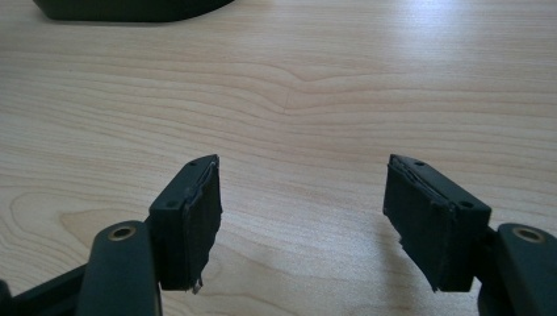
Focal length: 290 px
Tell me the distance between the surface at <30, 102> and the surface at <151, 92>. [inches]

4.4 inches

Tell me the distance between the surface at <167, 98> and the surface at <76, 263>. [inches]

4.4 inches

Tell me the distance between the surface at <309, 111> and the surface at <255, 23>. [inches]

4.3 inches

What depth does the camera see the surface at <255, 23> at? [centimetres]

22.7 centimetres

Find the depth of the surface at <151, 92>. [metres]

0.202 metres

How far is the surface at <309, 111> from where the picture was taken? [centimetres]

16.2 centimetres

